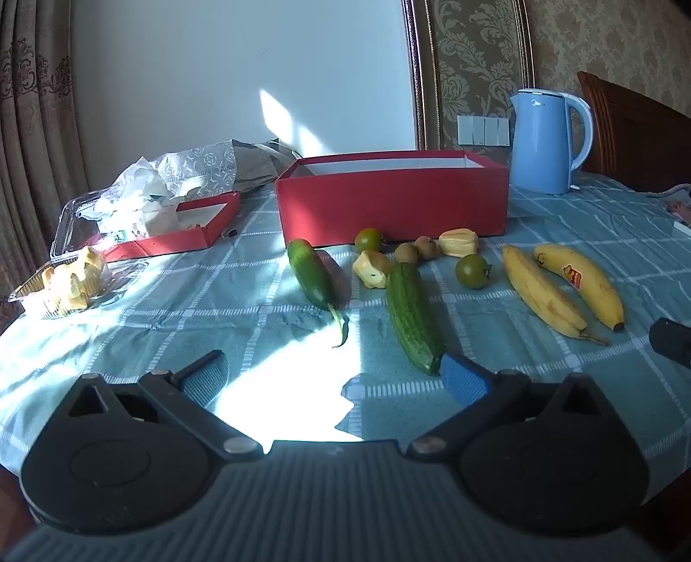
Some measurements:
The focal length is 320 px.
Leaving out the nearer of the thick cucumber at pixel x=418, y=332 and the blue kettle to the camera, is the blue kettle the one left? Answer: yes
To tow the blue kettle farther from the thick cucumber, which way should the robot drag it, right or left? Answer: right
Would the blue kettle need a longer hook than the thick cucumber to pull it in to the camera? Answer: yes
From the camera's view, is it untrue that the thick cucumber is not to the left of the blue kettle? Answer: yes
